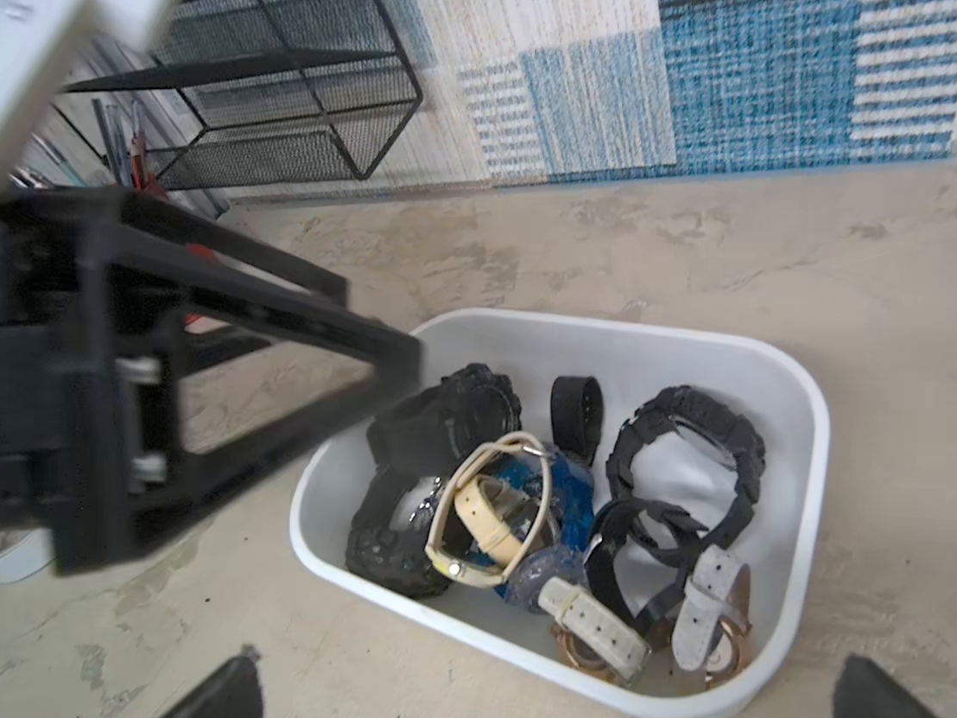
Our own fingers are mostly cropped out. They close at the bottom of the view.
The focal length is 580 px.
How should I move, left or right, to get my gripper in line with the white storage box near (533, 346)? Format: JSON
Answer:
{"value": "left"}
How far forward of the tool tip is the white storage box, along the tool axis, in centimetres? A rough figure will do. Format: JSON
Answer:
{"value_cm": 26}
